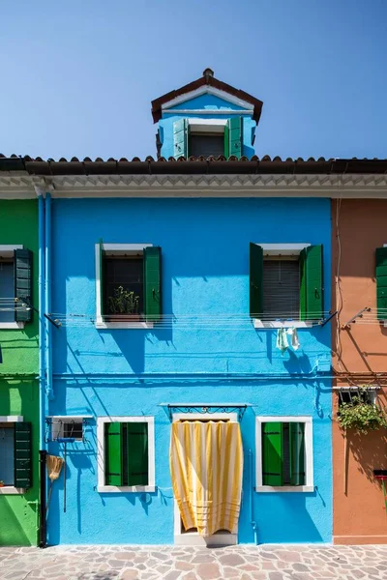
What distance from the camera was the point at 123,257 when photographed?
6984mm

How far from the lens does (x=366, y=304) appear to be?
682cm

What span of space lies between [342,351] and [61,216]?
629cm

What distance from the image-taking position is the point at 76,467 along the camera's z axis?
6.48m

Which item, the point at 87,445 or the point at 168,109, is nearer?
the point at 87,445

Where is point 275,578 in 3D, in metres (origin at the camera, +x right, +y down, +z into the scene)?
(1.31, 4.63, 5.40)

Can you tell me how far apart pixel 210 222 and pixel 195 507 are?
5441mm

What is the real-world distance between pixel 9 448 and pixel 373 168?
29.4 ft

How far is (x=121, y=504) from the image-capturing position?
253 inches

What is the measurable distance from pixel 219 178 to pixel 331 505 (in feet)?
21.9

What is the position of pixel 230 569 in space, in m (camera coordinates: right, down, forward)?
(0.62, 4.70, 5.65)

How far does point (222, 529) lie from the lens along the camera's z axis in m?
6.51

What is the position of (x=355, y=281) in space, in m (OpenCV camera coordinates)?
(3.29, -0.17, 6.84)

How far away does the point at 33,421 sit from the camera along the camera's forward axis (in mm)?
6547

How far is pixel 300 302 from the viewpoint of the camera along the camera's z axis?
22.7 feet

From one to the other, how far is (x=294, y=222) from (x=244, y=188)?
125 cm

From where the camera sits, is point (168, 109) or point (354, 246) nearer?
point (354, 246)

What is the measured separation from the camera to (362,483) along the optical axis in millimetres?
6539

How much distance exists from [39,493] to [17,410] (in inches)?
63.5

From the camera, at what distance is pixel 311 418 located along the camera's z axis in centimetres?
660
